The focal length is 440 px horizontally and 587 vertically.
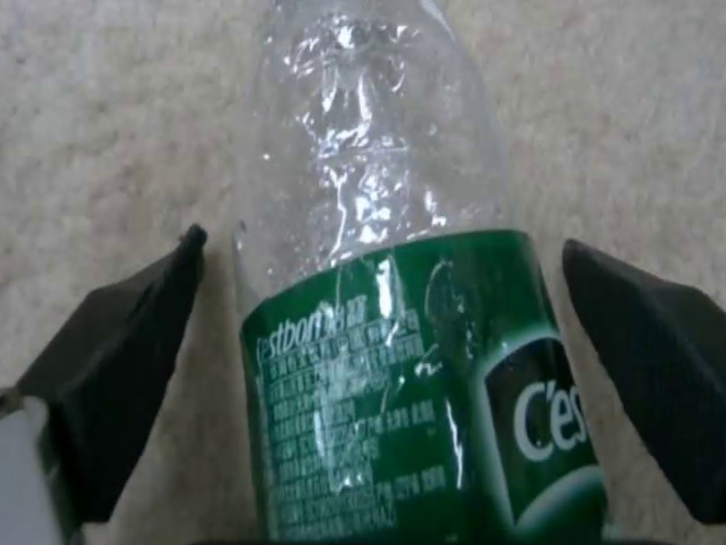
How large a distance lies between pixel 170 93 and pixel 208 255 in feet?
0.15

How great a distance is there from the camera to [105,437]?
0.257 feet

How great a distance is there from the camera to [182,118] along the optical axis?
0.485 ft

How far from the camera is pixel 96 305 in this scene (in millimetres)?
90

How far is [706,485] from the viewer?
0.08 m

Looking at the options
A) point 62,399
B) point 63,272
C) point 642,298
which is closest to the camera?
point 62,399

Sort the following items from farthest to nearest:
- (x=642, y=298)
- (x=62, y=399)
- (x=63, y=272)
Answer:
1. (x=63, y=272)
2. (x=642, y=298)
3. (x=62, y=399)

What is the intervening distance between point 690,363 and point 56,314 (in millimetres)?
162

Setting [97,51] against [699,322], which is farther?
[97,51]

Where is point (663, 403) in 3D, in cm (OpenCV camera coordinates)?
(6.2, 2.0, 9.1)

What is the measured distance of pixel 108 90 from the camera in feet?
0.49

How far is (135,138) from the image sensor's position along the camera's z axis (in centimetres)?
14.6

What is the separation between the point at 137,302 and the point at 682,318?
0.11 m

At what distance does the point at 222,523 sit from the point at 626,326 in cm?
11.4

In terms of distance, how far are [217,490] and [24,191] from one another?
9.6 cm

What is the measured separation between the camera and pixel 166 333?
0.333 ft

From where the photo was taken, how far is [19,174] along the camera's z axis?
0.14m

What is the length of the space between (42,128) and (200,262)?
72 millimetres

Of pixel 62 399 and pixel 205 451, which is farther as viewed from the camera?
pixel 205 451

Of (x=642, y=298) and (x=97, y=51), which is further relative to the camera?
(x=97, y=51)

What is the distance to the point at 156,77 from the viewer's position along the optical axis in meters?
0.15

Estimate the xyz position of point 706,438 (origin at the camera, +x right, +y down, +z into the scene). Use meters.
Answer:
(0.062, 0.022, 0.080)

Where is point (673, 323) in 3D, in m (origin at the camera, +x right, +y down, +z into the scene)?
(0.062, 0.008, 0.089)
